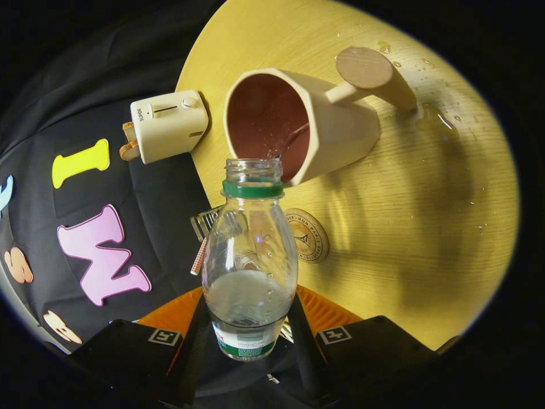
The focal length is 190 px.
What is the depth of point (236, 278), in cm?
9.0
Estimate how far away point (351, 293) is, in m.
0.214
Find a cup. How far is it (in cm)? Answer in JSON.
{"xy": [268, 121], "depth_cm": 13.3}
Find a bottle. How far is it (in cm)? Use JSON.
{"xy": [250, 251], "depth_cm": 8.8}
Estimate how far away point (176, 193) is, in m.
0.625
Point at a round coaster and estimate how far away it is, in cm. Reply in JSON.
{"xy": [308, 232], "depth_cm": 24.7}
